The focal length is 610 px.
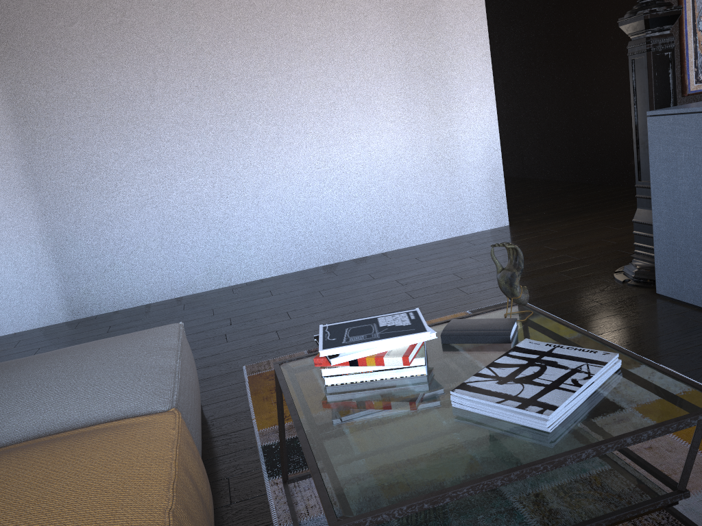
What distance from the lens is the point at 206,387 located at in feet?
8.68

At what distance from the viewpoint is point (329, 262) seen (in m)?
4.62

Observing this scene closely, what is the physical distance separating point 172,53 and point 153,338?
257cm

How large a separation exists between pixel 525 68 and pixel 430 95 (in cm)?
295

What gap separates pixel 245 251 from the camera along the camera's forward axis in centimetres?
445

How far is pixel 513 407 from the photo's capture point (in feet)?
3.75

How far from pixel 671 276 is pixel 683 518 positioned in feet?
5.22

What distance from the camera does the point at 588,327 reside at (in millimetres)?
2596

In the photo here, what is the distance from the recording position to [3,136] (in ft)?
12.9

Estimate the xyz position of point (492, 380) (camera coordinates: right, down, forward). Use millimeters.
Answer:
(295, 237, 1266)

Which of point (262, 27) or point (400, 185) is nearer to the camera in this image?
point (262, 27)

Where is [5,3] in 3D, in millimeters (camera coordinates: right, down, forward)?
(-2164, -1648, 3803)

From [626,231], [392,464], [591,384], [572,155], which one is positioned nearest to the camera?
[392,464]

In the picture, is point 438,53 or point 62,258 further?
point 438,53

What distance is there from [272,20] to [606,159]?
11.6 feet

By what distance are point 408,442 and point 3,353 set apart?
3406 mm

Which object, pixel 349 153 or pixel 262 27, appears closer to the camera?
pixel 262 27

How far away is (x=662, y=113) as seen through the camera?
254cm

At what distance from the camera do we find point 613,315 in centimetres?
267

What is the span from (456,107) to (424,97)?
10.5 inches

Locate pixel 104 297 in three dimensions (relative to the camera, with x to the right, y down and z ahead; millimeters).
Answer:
(-1731, 215, 4270)

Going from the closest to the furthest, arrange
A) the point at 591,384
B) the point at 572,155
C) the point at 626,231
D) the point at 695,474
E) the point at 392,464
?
the point at 392,464
the point at 591,384
the point at 695,474
the point at 626,231
the point at 572,155

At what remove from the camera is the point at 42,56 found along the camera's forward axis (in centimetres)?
390
